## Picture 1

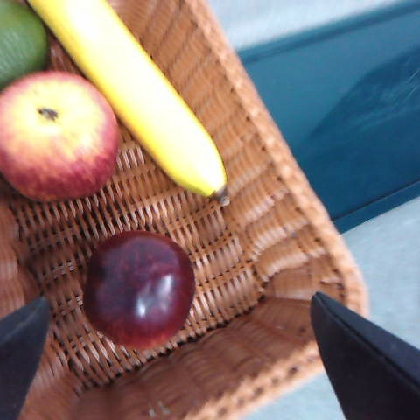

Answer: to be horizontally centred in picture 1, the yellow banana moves right.
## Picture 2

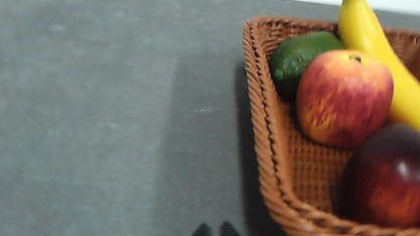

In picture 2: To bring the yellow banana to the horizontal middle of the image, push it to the left.
